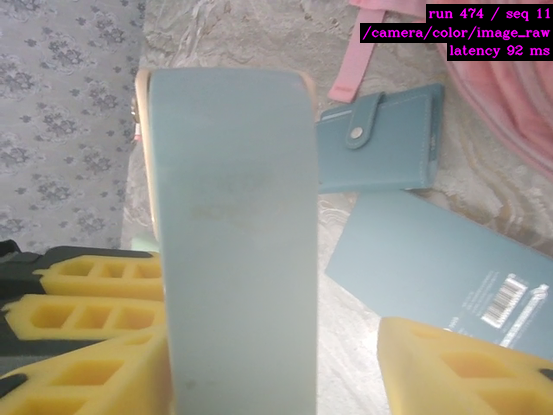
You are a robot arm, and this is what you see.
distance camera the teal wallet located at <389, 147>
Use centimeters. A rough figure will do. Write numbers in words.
Twenty-four centimetres
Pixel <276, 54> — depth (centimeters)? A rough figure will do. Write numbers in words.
Thirty-five centimetres
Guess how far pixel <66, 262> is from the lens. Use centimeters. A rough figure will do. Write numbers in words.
Thirteen centimetres
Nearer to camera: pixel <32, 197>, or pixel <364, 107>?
Pixel <364, 107>
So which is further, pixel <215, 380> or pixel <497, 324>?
Pixel <497, 324>
